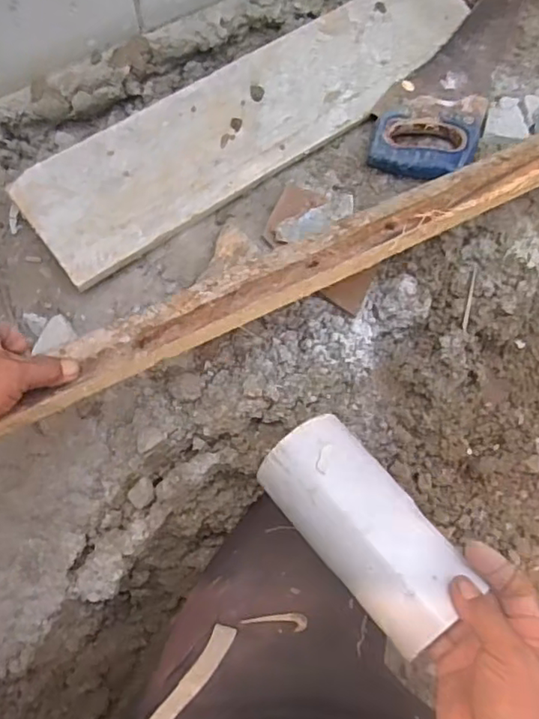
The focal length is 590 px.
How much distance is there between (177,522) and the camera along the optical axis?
2.132 ft

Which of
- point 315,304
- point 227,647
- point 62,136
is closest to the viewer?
point 227,647

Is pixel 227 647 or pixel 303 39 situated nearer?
pixel 227 647

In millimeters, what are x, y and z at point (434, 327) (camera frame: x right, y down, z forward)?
(205, -40, 746)

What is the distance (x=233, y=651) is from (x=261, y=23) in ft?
2.57

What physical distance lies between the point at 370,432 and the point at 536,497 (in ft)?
0.87

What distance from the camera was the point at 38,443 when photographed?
0.65 metres

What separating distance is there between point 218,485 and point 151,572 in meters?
0.13

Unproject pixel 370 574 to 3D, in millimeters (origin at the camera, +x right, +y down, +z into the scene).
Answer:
(80, 170, 474)

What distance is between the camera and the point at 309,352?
67.9 centimetres

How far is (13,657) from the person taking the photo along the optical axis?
0.59m

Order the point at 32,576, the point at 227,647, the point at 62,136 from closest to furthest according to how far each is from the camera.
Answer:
1. the point at 227,647
2. the point at 32,576
3. the point at 62,136

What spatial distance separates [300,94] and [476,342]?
39.1 cm

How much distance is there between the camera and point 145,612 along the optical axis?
2.334ft

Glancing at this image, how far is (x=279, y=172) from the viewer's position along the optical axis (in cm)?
76.0

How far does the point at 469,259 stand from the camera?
29.06 inches

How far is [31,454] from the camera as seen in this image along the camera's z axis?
0.65 m

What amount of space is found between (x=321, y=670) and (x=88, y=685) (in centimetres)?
29.7

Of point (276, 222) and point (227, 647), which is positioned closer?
point (227, 647)

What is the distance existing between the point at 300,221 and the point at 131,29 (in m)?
0.34

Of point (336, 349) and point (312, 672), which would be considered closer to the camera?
point (312, 672)

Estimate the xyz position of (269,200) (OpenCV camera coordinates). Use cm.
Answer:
(0.0, -19.8, 74.1)

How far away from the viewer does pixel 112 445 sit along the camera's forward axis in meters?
0.64
